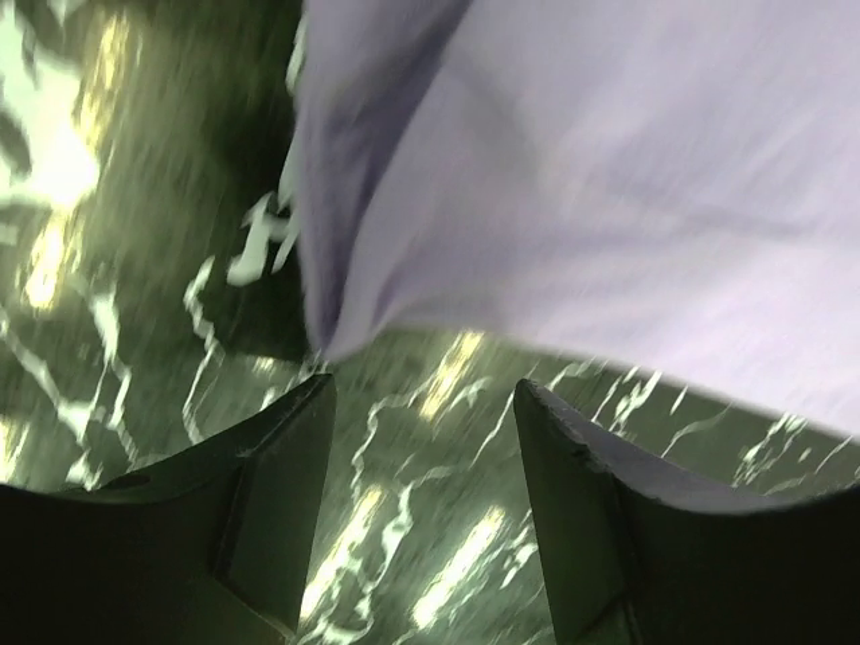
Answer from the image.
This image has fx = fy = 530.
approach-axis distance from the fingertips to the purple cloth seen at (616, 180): 44 mm
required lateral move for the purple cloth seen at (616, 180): right
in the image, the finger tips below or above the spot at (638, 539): above
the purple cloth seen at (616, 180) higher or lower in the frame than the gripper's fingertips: higher
